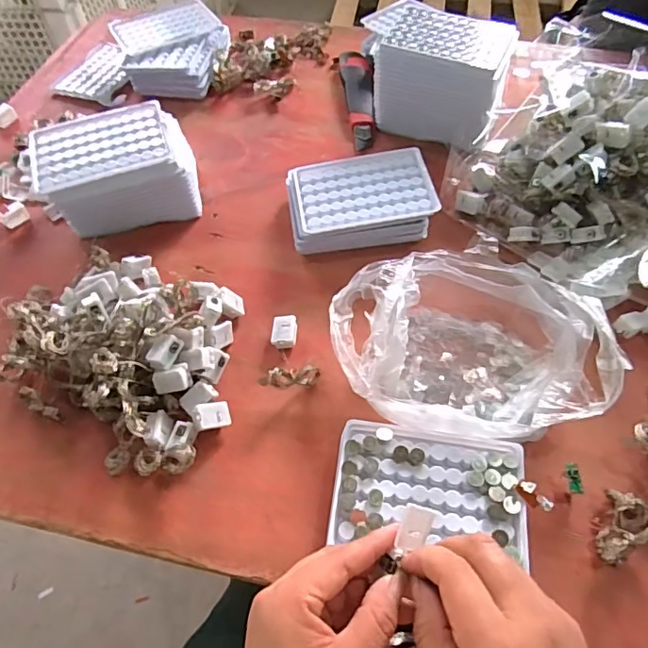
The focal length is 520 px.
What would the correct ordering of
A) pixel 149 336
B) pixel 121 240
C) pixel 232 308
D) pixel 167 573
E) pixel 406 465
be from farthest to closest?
pixel 167 573 > pixel 121 240 > pixel 232 308 > pixel 149 336 > pixel 406 465

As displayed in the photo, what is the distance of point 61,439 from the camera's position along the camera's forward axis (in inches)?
16.51

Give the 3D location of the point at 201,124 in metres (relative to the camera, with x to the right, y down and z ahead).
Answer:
(-0.149, -0.242, 0.642)

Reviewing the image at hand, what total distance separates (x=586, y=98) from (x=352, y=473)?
0.392 meters

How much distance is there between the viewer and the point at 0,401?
1.442ft

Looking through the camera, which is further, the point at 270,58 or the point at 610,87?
the point at 270,58

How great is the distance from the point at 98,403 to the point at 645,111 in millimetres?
518

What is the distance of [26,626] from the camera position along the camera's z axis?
808 mm

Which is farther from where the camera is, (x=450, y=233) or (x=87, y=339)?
(x=450, y=233)

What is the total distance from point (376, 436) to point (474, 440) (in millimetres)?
74

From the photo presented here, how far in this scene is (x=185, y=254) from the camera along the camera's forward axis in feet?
1.704

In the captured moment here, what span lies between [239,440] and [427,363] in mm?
168

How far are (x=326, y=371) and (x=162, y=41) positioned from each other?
1.679 ft

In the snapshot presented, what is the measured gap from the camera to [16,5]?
108.3cm

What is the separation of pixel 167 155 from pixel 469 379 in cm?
34.6

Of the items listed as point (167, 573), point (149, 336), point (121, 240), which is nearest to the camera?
point (149, 336)

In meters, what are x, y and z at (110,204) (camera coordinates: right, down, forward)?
(-0.205, -0.115, 0.507)

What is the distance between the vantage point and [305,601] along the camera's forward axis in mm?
268

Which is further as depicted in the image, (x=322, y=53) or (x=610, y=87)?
(x=322, y=53)

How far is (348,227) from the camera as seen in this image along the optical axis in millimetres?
491

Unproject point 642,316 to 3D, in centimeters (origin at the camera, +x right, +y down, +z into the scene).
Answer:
(27.5, -0.6, 44.9)

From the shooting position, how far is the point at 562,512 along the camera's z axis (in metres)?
0.376

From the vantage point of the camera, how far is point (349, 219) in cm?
49.1
